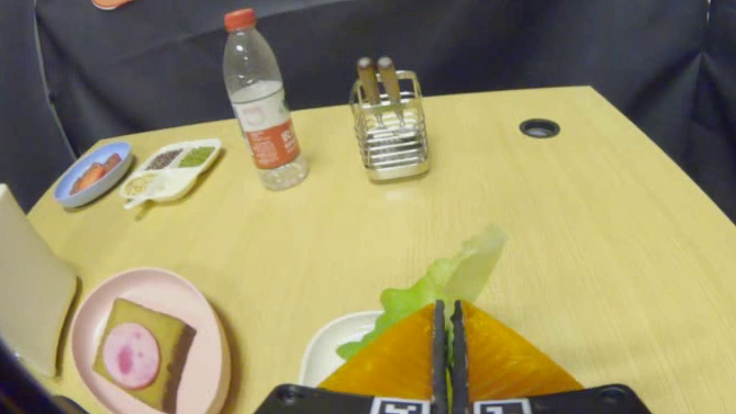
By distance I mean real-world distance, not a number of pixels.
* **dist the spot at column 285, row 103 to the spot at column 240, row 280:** 224mm
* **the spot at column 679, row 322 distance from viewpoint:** 177mm
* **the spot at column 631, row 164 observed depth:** 331mm
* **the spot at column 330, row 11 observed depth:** 596mm
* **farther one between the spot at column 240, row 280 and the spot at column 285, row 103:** the spot at column 285, row 103
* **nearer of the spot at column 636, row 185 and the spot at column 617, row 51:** the spot at column 636, row 185
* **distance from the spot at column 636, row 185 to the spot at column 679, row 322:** 198mm
